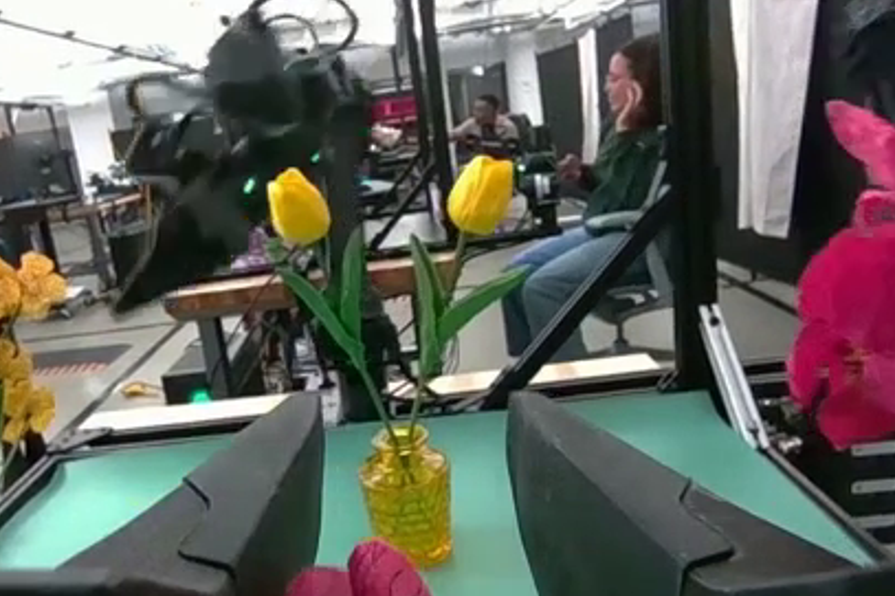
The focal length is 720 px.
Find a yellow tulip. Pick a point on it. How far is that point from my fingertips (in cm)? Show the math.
Where the fingertips would meet: pixel (424, 430), depth ~ 11.0 cm
Yellow tulip: pixel (297, 201), depth ~ 49.3 cm
Ahead = object depth - fingertip depth = 49.3 - 11.0 = 38.3 cm
Right of the fingertips ~ -5.2 cm
Down from the fingertips ~ -9.1 cm
Straight-line distance = sqrt(ahead**2 + right**2 + down**2) = sqrt(38.3**2 + (-5.2)**2 + (-9.1)**2) = 39.7 cm
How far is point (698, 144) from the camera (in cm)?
70.4
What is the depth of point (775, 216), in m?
3.42
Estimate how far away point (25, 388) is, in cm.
39.6
